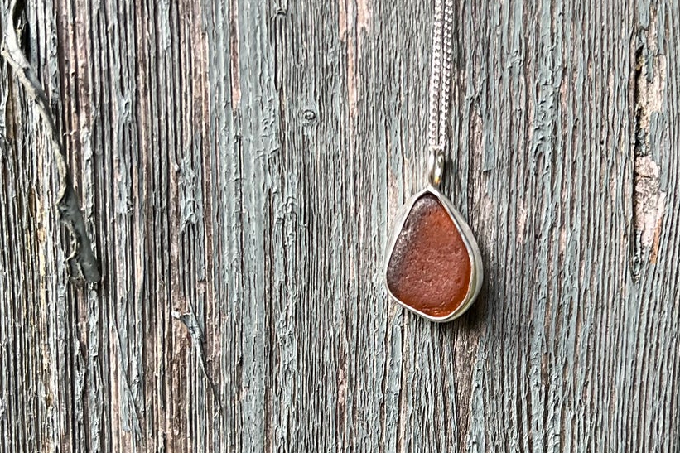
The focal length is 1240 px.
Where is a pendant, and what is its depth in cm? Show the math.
Pixel: (433, 257)
Edges: (435, 165), (439, 320)
Apparent size = √((439 - 435)² + (320 - 165)²) = 155 px
True size ≈ 2.1 cm
Depth = focal length × true size / apparent size = 1240 × 2.1 / 155 = 16.8 cm
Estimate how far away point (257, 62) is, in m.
0.17
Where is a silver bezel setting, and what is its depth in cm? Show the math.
Pixel: (466, 242)
Edges: (426, 183), (449, 320)
Apparent size = √((449 - 426)² + (320 - 183)²) = 139 px
True size ≈ 1.9 cm
Depth = focal length × true size / apparent size = 1240 × 1.9 / 139 = 16.9 cm
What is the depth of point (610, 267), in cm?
17.5
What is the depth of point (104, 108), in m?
0.17
